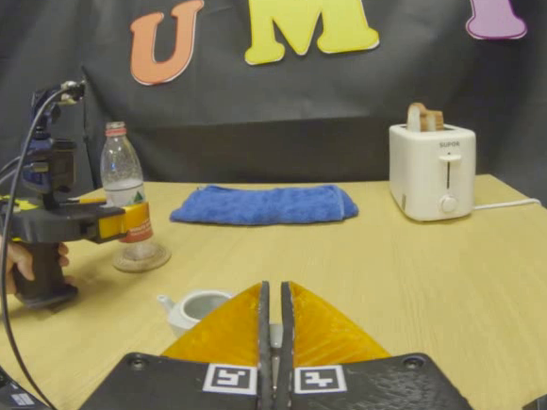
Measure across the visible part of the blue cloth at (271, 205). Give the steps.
True span ≈ 35.6 cm
Endpoints: (182, 205), (355, 205)
Span in the image = 355 - 182 = 173 px
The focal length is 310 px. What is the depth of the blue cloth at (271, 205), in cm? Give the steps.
Distance = focal length * true span / span in the image = 310 * 35.6 / 173 = 63.8 cm
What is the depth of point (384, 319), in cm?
26.5
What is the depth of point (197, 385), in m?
0.06
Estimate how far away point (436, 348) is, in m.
0.20
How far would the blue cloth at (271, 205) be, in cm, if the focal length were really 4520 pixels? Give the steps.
Distance = focal length * true span / span in the image = 4520 * 35.6 / 173 = 930.1 cm
